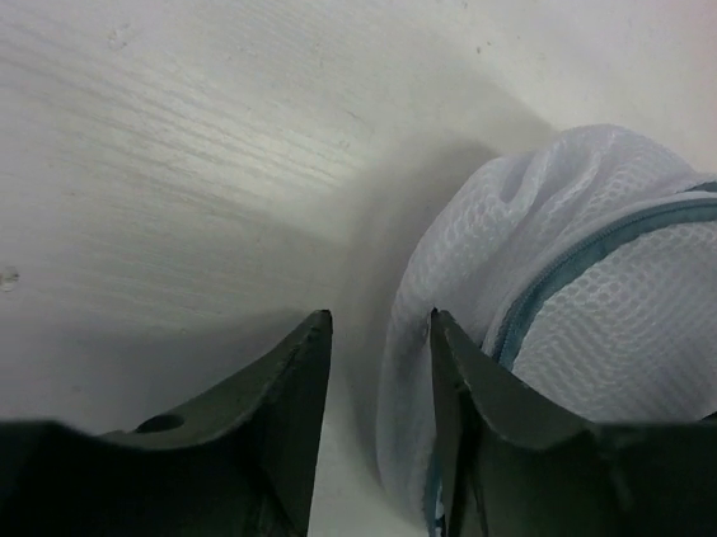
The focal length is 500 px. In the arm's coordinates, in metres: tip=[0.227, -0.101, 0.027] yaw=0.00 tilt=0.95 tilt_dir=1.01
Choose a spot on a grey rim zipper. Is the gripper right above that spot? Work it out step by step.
Grey rim zipper: at (594, 248)
Going straight down, the gripper lands at: (354, 306)
Error right in the image: about 0.038 m
Error up in the image: about 0.023 m
Image right, in the arm's axes = (cos(yaw), sin(yaw)) = (cos(0.00), sin(0.00)) = (1.000, 0.000)
Image up, in the arm's axes = (-sin(yaw), cos(yaw)) = (0.000, 1.000)
Move = error right * image right + error up * image up = 0.038 * (1.000, 0.000) + 0.023 * (0.000, 1.000) = (0.038, 0.023) m
New position = tip + move = (0.227, -0.101) + (0.038, 0.023) = (0.265, -0.078) m
Distance to move = sqrt(0.038^2 + 0.023^2) = 0.044 m
Lined up (within 0.02 m)? 0.044 >= 0.02, so no
